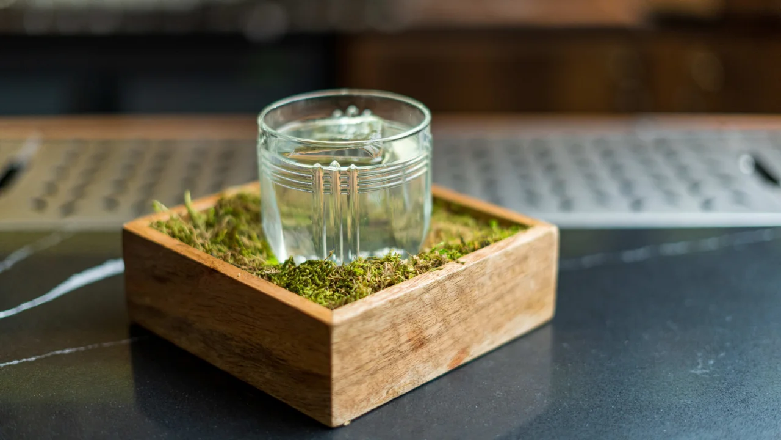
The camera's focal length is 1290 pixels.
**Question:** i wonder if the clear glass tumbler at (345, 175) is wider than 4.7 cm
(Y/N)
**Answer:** Y

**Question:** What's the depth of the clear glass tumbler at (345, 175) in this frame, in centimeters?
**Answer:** Roughly 59.2 cm.

